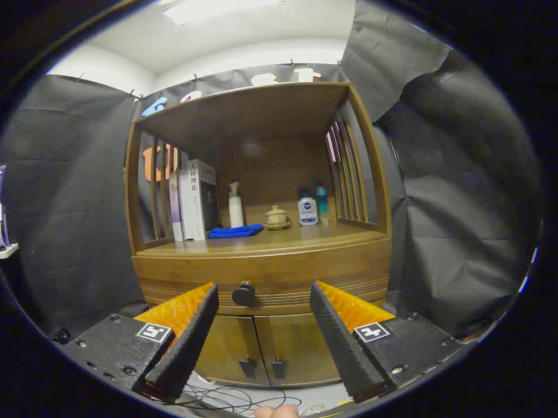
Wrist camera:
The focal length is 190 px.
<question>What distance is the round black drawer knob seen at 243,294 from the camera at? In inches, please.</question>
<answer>10.1 inches</answer>
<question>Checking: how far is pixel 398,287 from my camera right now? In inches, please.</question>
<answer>31.9 inches</answer>
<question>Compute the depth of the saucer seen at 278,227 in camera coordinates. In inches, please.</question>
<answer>22.9 inches</answer>
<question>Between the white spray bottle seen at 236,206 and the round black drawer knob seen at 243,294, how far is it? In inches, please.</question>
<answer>16.0 inches</answer>
